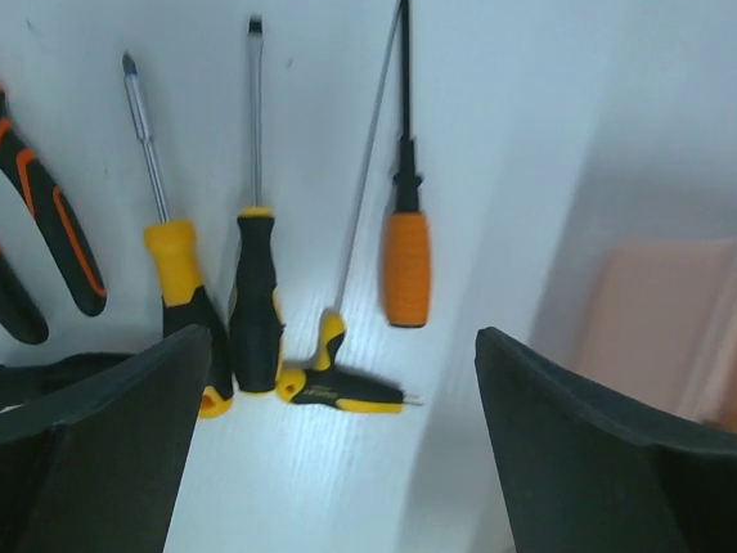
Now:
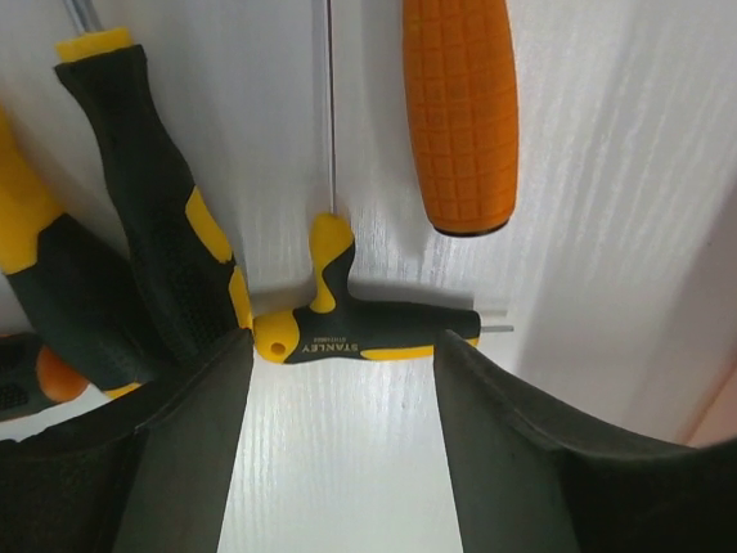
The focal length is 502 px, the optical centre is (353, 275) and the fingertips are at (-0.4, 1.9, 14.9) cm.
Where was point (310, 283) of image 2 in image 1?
[312, 358]
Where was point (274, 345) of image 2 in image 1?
[288, 386]
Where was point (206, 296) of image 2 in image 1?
[270, 338]
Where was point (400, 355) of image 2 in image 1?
[357, 407]
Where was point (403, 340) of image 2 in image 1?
[362, 396]
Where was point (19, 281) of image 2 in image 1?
[171, 312]
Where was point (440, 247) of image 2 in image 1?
[386, 348]
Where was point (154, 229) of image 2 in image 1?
[256, 299]
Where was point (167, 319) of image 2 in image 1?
[245, 349]
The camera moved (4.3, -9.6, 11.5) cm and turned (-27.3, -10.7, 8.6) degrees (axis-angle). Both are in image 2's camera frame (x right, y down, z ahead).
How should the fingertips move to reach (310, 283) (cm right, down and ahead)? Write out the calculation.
Same point in image 1: (312, 358)
Lens distortion: small
Without the rotation = (312, 358) rotated by (27.3, 10.7, -8.6) degrees = (402, 111)
Parallax in y = 111 - 283 = -172 px
Pixels from centre = 111 - 275 = -164 px
Depth = (focal length × move down - pixels from centre × move ahead) / parallax = (502 × (-9.6) - (-164) × 11.5) / (-172) = (-4819.2 - (-1886)) / (-172) = -2933.2 / (-172) = 17.1 cm
Right of the camera = (x - centre x) × depth / focal length = (310 - 353) × 17.1 / 502 = -1.5 cm
Down from the camera = (y - centre y) × depth / focal length = (283 - 275) × 17.1 / 502 = 0.3 cm
Offset = (right, down, depth) - fingertips = (-1.5, 0.3, 17.1) - (-0.4, 1.9, 14.9) = (-1.1, -1.6, 2.2) cm
Between the fingers? no
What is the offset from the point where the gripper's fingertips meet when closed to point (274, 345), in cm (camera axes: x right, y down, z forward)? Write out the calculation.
Same point in image 1: (288, 386)
Lens distortion: small
Without the rotation = (288, 386) rotated by (27.3, 10.7, -8.6) degrees = (382, 144)
Parallax in y = 144 - 345 = -201 px
Pixels from centre = 144 - 275 = -131 px
Depth = (focal length × move down - pixels from centre × move ahead) / parallax = (502 × (-9.6) - (-131) × 11.5) / (-201) = (-4819.2 - (-1506.5)) / (-201) = -3312.7 / (-201) = 16.5 cm
Right of the camera = (x - centre x) × depth / focal length = (274 - 353) × 16.5 / 502 = -2.6 cm
Down from the camera = (y - centre y) × depth / focal length = (345 - 275) × 16.5 / 502 = 2.3 cm
Offset = (right, down, depth) - fingertips = (-2.6, 2.3, 16.5) - (-0.4, 1.9, 14.9) = (-2.2, 0.4, 1.6) cm
Between the fingers? maybe
